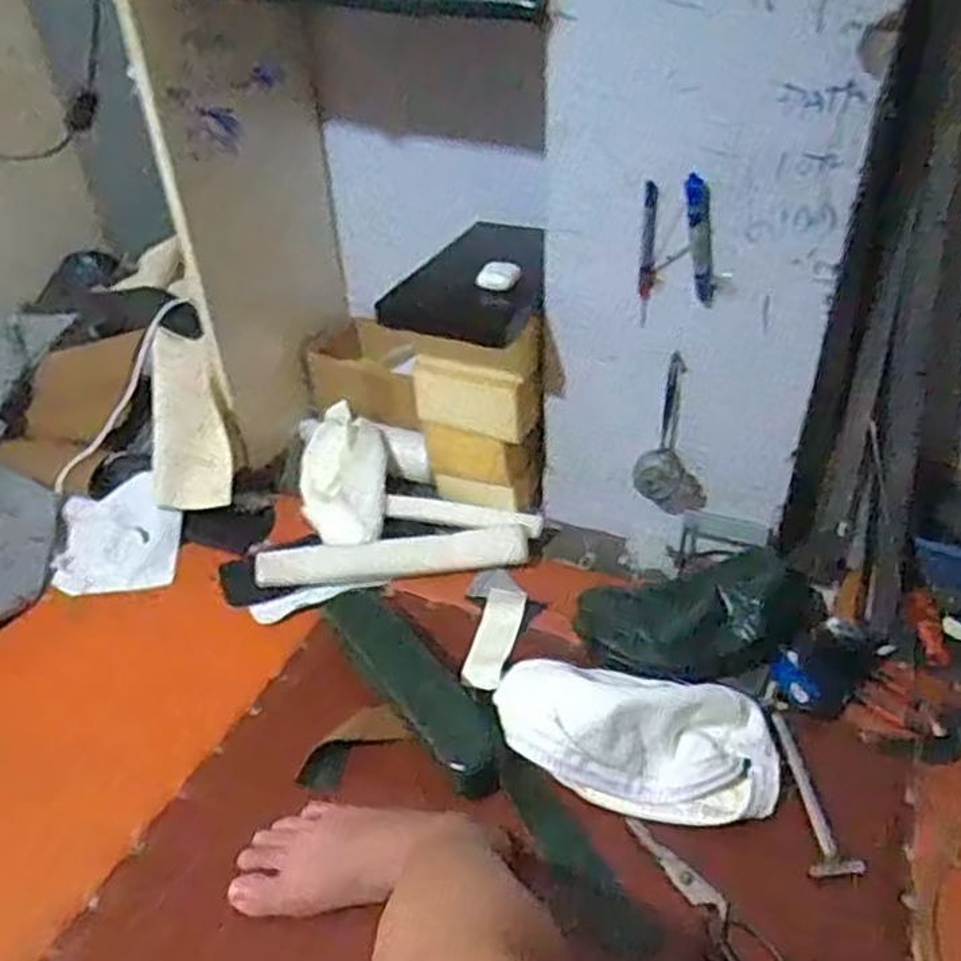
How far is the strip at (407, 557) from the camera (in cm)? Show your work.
Edges: (255, 574), (528, 544)
Real span: about 34.7 cm
Span in pixels = sqrt((528 - 255)^2 + (574 - 544)^2) = 275 px
Focal length: about 830 px
Depth = focal length * real span / span in pixels = 830 * 34.7 / 275 = 104.7 cm
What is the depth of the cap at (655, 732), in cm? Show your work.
Edges: (499, 724), (781, 768)
Real span: about 28.8 cm
Span in pixels = sqrt((781 - 499)^2 + (768 - 724)^2) = 285 px
Depth = focal length * real span / span in pixels = 830 * 28.8 / 285 = 83.9 cm
